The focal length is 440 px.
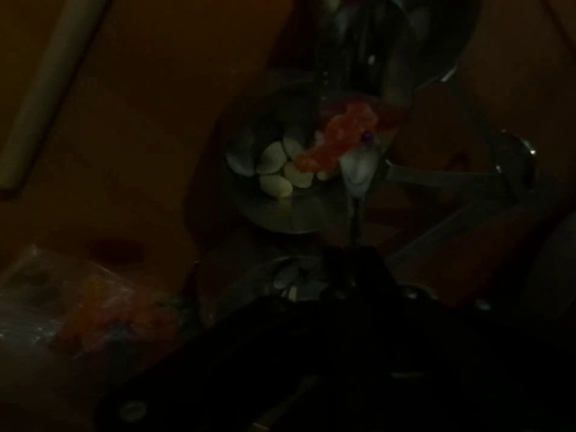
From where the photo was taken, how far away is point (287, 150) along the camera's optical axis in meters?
0.20

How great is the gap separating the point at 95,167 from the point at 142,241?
0.05 m

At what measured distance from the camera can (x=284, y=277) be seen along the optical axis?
0.721 feet

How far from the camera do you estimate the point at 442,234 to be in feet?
0.71

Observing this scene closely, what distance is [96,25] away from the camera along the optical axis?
6.64 inches

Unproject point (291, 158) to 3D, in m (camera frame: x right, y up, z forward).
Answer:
(0.002, 0.027, 0.203)

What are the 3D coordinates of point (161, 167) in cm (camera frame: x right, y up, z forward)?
(-6.0, 2.3, 20.6)

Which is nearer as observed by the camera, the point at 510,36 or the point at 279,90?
the point at 279,90

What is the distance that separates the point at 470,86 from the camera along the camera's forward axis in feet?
0.69

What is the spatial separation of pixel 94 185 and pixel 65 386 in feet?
0.37

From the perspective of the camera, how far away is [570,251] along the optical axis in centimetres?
24.1

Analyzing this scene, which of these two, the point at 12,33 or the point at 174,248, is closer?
the point at 12,33

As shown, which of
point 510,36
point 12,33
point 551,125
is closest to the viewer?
point 12,33

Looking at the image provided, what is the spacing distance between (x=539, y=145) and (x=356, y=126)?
15.4 cm

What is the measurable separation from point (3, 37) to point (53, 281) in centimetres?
11.0

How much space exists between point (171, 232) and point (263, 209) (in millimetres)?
55

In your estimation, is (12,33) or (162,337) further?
(162,337)

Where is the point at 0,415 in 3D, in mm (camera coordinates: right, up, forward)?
(-151, -105, 226)

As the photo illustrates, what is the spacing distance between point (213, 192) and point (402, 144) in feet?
0.32

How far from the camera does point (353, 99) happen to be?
0.13 metres

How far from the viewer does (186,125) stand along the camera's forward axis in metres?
0.20

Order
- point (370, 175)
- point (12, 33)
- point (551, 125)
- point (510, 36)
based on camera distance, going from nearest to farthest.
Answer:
point (370, 175) < point (12, 33) < point (510, 36) < point (551, 125)

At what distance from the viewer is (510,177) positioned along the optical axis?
0.668 ft
